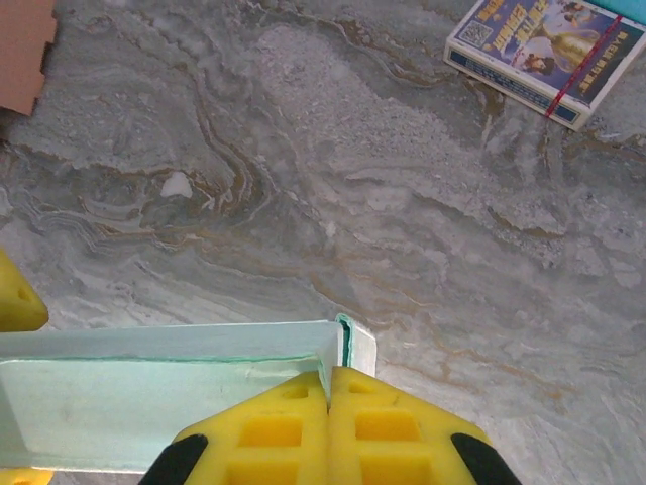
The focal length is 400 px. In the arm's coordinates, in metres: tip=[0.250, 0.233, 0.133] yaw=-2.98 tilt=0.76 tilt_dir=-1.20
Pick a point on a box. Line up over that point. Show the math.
Box: at (555, 55)
Spot straight below the gripper: (373, 377)
Offset right in the picture ≈ 0.110 m
Offset up in the picture ≈ 0.163 m
Picture right, in the arm's axes = (cos(yaw), sin(yaw)) = (cos(-2.98), sin(-2.98)) = (-0.987, -0.161)
Picture up, in the arm's axes = (-sin(yaw), cos(yaw)) = (0.161, -0.987)
Move = offset right × picture right + offset up × picture up = 0.110 × (-0.987, -0.161) + 0.163 × (0.161, -0.987) = (-0.082, -0.179) m
Target = tip + move = (0.250, 0.233) + (-0.082, -0.179) = (0.168, 0.054) m
Length of the move = √((-0.082)² + (-0.179)²) = 0.197 m
Lined up already (within 0.02 m)? 0.197 ≥ 0.02, so no
